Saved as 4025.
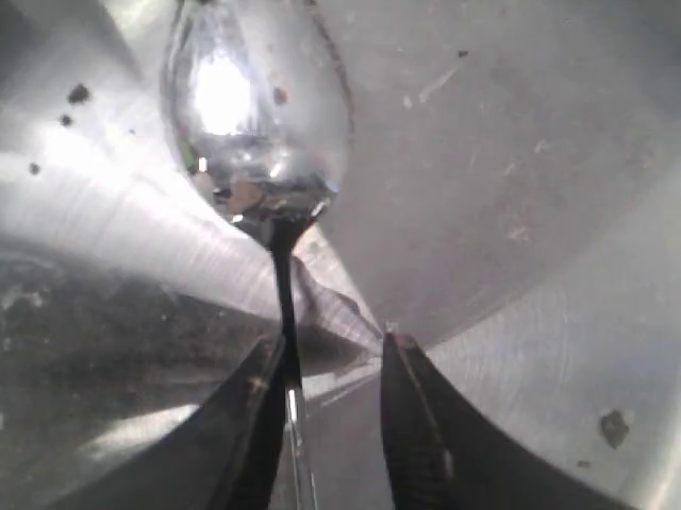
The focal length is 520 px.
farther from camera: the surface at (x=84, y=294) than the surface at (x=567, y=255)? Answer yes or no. No.
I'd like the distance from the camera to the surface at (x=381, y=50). About 12.2 cm.
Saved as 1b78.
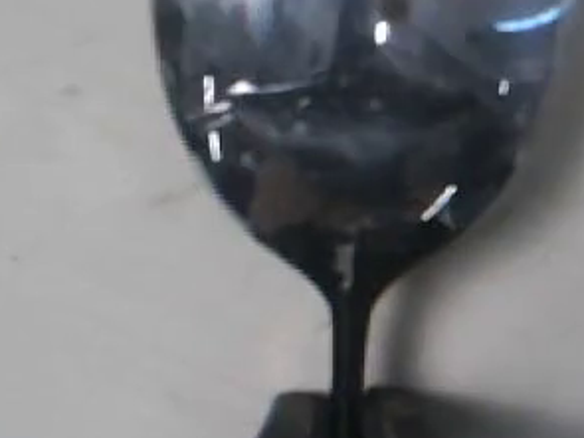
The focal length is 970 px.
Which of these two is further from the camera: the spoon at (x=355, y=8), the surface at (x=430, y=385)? The surface at (x=430, y=385).
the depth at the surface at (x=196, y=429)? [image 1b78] About 11.5 cm.
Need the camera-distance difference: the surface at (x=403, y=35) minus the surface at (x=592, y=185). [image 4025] About -2.3 cm.
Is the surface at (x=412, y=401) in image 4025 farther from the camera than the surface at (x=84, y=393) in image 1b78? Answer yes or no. No.
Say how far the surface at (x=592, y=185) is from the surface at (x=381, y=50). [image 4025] About 7.2 cm.
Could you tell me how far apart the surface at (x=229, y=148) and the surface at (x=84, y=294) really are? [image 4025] About 4.4 cm.
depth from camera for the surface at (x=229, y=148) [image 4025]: About 10.4 cm.
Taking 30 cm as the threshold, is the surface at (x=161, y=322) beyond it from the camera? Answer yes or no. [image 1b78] No.
